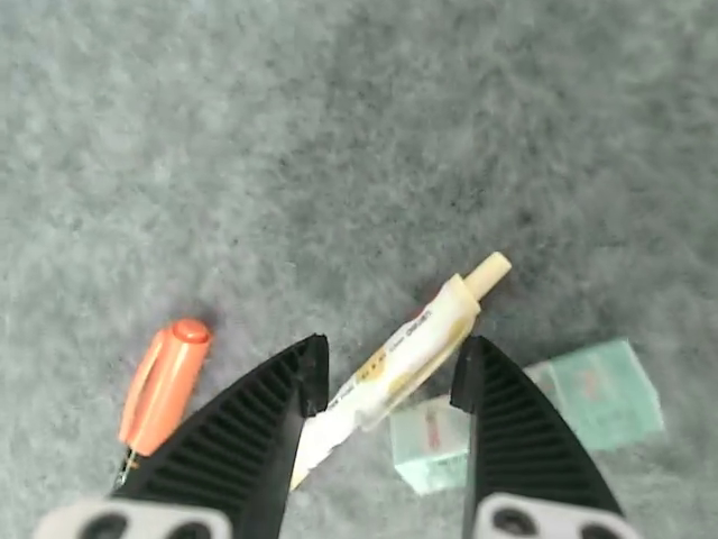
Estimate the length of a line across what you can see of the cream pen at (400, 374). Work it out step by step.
Actual span ≈ 1.3 cm
Edge pixels: (377, 351), (414, 389)
Span in pixels = √((414 - 377)² + (389 - 351)²) = 53 px
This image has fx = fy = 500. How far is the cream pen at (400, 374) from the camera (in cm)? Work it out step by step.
Depth = focal length × actual span / span in pixels = 500 × 1.3 / 53 = 12.3 cm
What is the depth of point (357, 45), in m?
0.12
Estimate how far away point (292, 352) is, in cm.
11.8
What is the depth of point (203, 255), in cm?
14.0
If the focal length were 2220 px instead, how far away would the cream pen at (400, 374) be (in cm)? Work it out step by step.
Depth = focal length × actual span / span in pixels = 2220 × 1.3 / 53 = 54.5 cm
